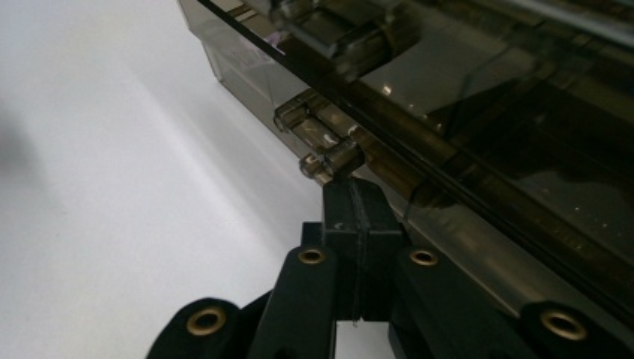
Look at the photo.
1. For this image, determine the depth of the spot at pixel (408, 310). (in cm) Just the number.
6.4
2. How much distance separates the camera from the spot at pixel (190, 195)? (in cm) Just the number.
16.1
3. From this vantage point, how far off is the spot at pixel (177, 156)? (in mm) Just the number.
176
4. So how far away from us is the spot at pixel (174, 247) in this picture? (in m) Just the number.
0.146
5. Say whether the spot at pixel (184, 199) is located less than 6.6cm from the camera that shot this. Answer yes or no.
No
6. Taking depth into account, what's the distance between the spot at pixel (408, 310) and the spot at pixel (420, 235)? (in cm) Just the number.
3.0
